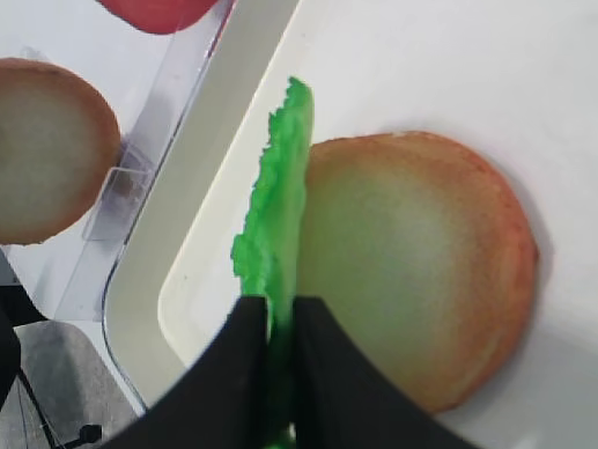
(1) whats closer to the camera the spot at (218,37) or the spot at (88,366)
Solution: spot at (218,37)
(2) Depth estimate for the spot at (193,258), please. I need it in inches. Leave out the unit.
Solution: 10.5
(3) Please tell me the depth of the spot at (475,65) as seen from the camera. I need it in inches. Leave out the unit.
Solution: 7.4
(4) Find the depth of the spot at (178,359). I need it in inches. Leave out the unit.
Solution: 10.4
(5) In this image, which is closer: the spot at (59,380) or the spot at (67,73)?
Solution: spot at (67,73)
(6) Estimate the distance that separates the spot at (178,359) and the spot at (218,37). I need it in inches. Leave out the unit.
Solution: 5.7
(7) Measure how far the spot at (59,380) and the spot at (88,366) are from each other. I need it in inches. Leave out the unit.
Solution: 6.8
